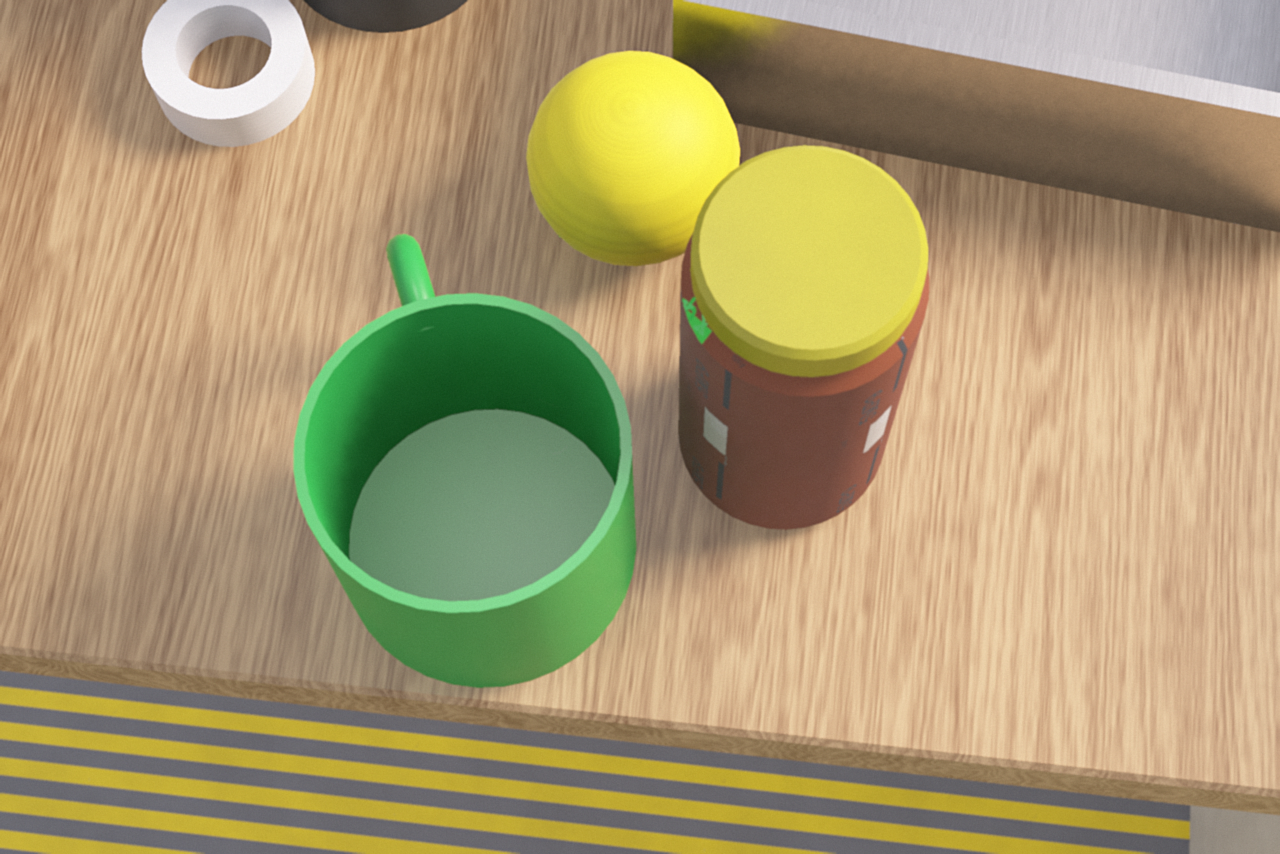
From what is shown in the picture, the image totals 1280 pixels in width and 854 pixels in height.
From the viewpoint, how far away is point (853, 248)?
19.82 inches

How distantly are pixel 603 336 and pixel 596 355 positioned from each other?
0.315ft

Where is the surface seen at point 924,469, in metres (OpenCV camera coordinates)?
(0.089, 0.013, 0.629)

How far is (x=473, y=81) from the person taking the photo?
67.9 centimetres

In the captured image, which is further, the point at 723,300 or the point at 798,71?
the point at 798,71

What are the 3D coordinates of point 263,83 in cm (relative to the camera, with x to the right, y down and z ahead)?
(-12.3, -11.2, 65.8)

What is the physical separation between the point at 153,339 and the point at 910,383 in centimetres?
24.3

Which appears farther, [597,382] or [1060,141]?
[1060,141]

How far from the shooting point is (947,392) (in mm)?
638

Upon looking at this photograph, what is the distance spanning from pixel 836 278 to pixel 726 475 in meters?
0.103

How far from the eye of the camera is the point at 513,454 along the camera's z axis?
62.8 centimetres

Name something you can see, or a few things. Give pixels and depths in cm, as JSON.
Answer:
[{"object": "mug", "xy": [470, 482], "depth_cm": 62.5}]

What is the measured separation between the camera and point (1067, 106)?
0.615 m

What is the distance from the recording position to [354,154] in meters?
0.670

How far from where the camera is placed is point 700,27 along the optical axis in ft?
2.040

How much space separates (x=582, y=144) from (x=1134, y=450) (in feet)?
0.647

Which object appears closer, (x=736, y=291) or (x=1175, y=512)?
(x=736, y=291)

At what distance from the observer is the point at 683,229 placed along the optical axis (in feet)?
2.010
